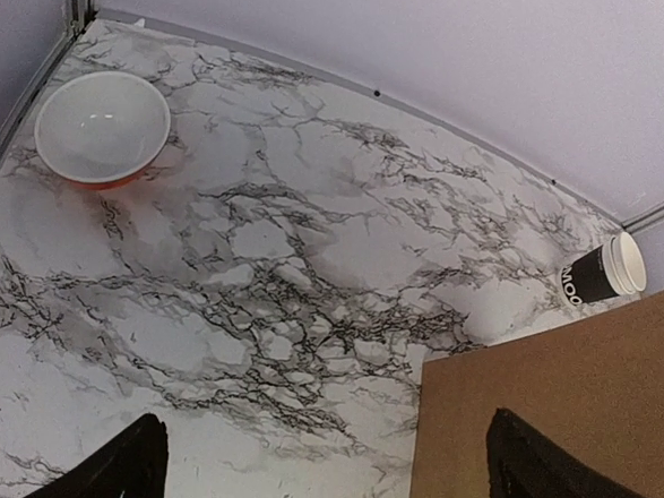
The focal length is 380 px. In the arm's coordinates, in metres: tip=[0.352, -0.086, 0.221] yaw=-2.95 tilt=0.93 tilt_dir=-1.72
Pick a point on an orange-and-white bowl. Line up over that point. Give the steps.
Orange-and-white bowl: at (103, 127)
Going straight down, the gripper lands at: (215, 412)
Error right in the picture ≈ -0.133 m
Error up in the picture ≈ 0.232 m
Picture right, in the arm's axes = (cos(yaw), sin(yaw)) = (cos(-2.95), sin(-2.95)) = (-0.982, -0.190)
Picture up, in the arm's axes = (-sin(yaw), cos(yaw)) = (0.190, -0.982)
Move = error right · picture right + error up · picture up = -0.133 · (-0.982, -0.190) + 0.232 · (0.190, -0.982) = (0.175, -0.203) m
New position = tip + move = (0.352, -0.086) + (0.175, -0.203) = (0.527, -0.289) m
Distance to move = √(0.175² + (-0.203)²) = 0.268 m
Lined up to begin with (within 0.02 m)? 0.268 ≥ 0.02, so no
